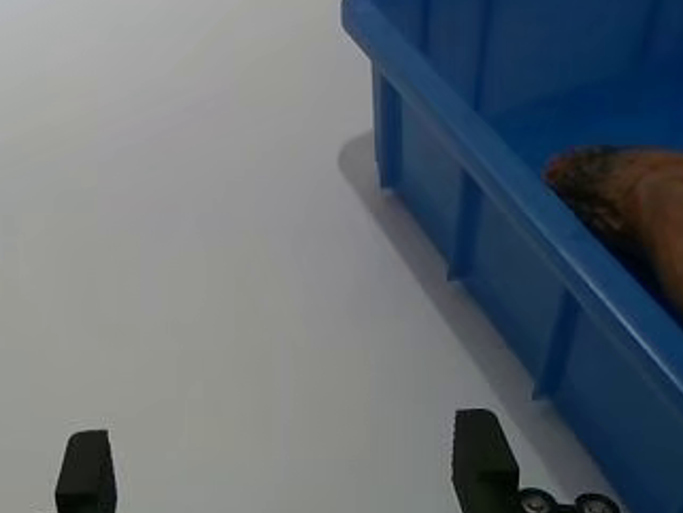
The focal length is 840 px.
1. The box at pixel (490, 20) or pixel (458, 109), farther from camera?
box at pixel (490, 20)
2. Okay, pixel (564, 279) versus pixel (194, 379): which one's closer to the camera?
pixel (564, 279)
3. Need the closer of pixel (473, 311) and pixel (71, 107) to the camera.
pixel (473, 311)
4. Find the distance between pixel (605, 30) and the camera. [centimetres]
29.9
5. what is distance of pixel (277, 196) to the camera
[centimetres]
29.5
